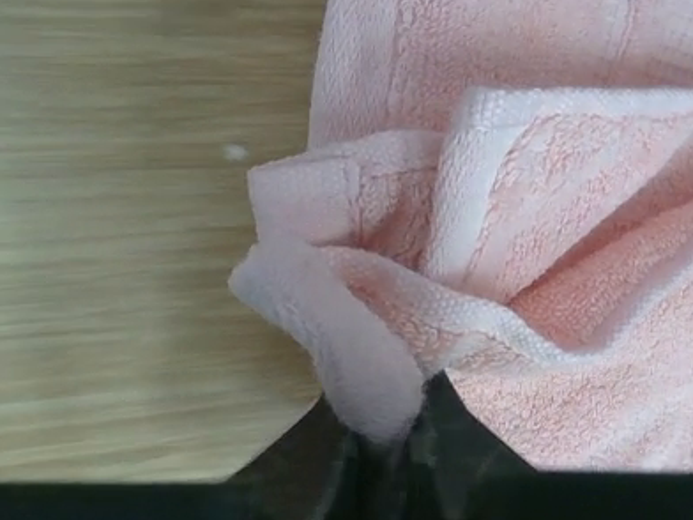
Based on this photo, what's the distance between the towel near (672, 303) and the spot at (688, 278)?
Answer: 0.3 in.
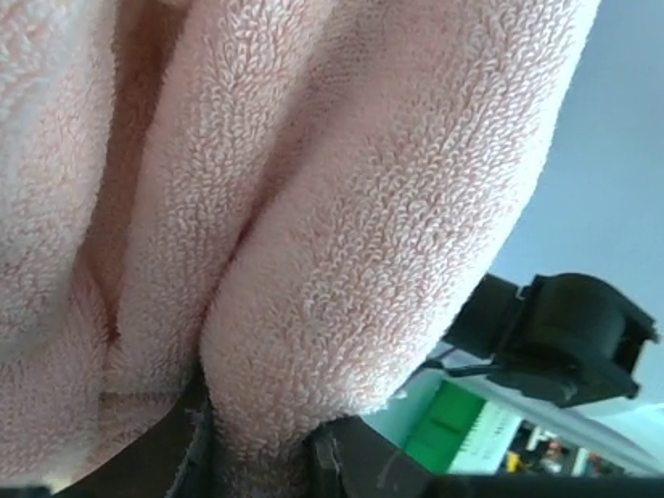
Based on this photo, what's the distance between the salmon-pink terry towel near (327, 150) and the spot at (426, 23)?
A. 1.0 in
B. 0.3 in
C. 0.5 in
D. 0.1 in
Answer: A. 1.0 in
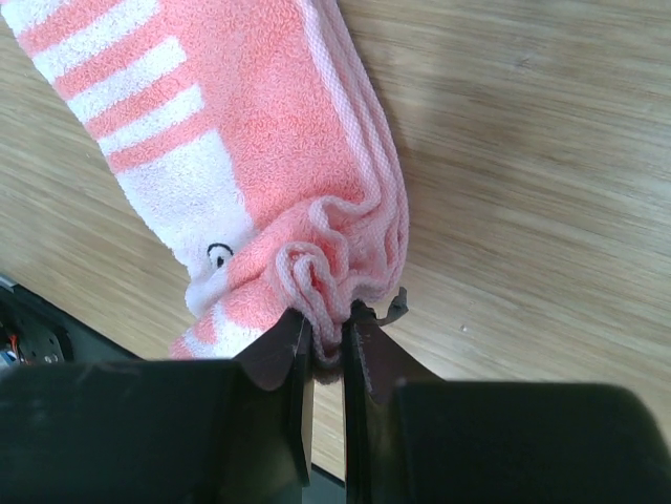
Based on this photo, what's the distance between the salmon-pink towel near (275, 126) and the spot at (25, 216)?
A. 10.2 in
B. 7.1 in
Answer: A. 10.2 in
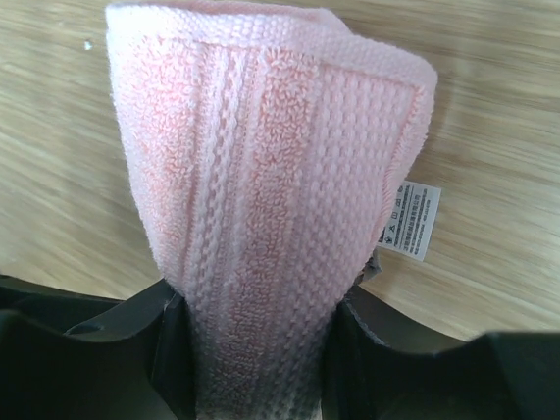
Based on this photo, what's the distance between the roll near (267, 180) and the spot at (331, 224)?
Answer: 0.7 in.
